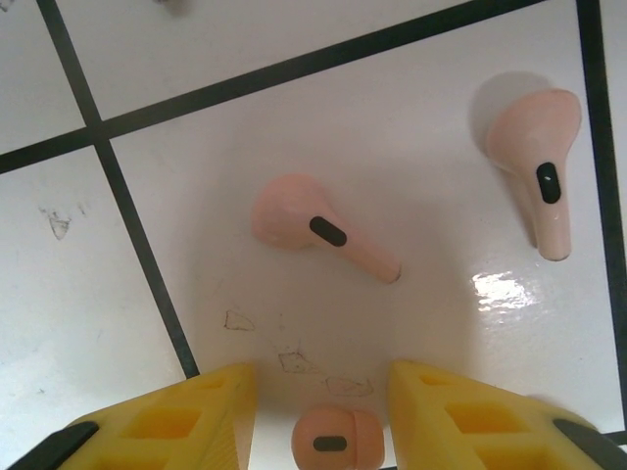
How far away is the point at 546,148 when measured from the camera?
6.6 cm

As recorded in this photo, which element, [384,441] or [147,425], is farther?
[384,441]

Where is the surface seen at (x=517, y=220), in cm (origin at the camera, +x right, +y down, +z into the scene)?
(4.3, -0.4, 8.0)

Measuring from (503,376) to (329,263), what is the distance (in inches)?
1.92

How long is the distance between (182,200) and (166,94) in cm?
2.2

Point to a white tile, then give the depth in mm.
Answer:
(411, 88), 76 mm

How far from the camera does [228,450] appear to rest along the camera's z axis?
0.07 metres

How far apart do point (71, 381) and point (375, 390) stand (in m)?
0.08

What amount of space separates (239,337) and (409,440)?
0.143ft

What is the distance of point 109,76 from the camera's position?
8.0 centimetres

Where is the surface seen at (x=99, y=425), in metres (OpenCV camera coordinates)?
(-0.036, 0.031, 0.064)

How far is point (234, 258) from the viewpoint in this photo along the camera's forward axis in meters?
0.09

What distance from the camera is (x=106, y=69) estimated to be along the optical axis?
0.08 metres

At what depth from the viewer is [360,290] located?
0.286 feet

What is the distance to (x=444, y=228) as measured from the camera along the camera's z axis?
82 millimetres

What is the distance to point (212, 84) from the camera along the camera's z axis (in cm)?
7.9
